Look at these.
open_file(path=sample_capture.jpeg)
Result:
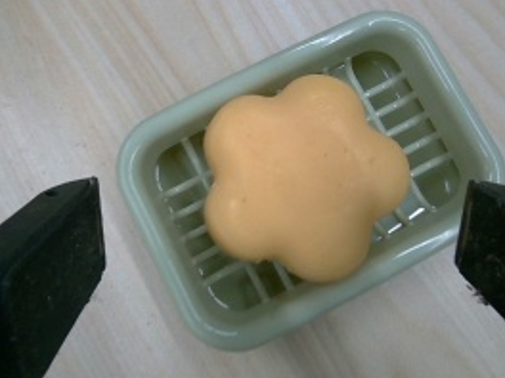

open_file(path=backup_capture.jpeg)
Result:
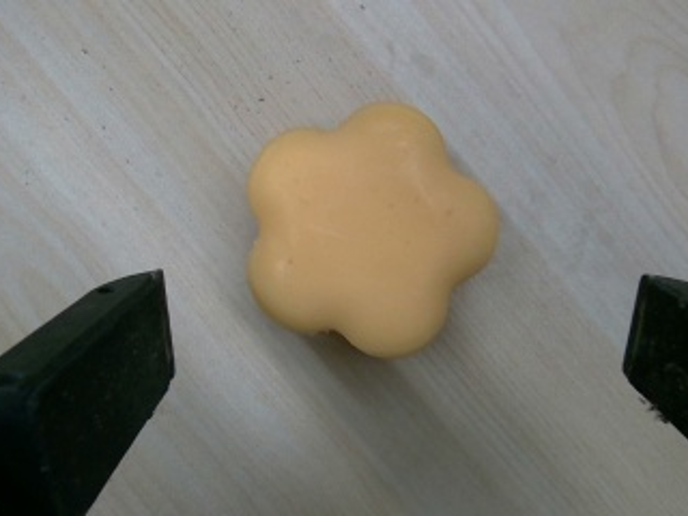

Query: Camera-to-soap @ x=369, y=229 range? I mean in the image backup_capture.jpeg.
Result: 0.110 m.
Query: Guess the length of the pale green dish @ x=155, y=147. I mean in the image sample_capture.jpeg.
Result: 0.123 m.
